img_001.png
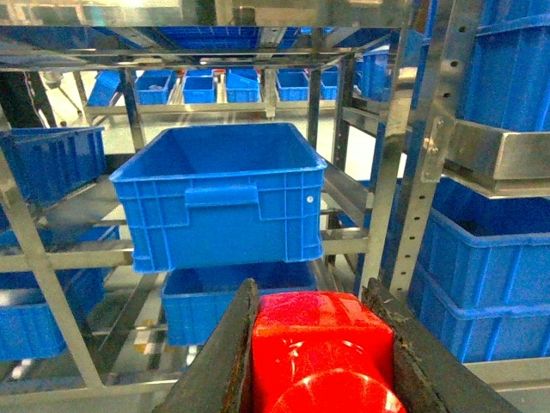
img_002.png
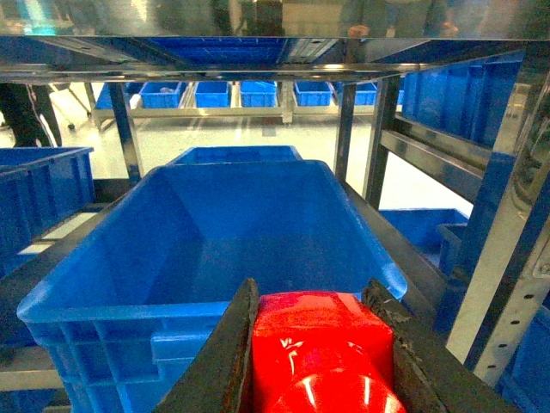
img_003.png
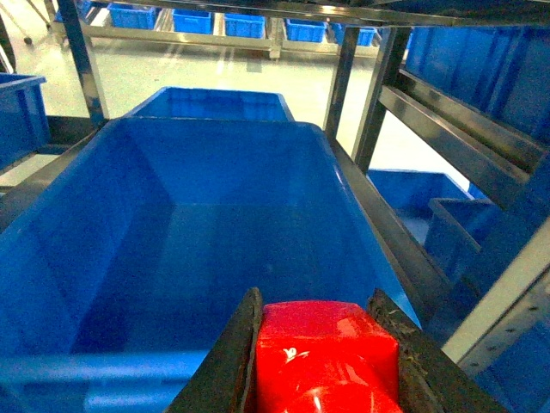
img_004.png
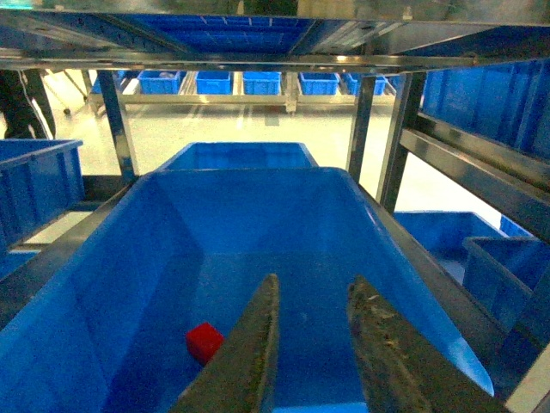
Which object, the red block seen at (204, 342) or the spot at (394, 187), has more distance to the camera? The spot at (394, 187).
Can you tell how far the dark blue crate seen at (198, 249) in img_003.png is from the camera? 538 mm.
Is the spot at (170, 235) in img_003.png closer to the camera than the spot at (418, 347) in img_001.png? No.
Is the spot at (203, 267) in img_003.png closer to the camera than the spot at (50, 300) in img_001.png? Yes.
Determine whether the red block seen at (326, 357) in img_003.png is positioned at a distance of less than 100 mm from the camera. Yes.
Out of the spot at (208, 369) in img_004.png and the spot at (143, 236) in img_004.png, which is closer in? The spot at (208, 369) in img_004.png.
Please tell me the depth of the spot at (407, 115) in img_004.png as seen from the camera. 884 mm.
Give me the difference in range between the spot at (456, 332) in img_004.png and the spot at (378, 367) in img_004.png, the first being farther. 169 mm.
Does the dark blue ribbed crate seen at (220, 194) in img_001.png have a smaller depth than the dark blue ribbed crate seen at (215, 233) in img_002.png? Yes.
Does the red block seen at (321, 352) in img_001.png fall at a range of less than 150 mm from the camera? Yes.
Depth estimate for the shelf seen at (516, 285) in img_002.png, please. 445 mm.
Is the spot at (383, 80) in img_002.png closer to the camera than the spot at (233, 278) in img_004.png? No.
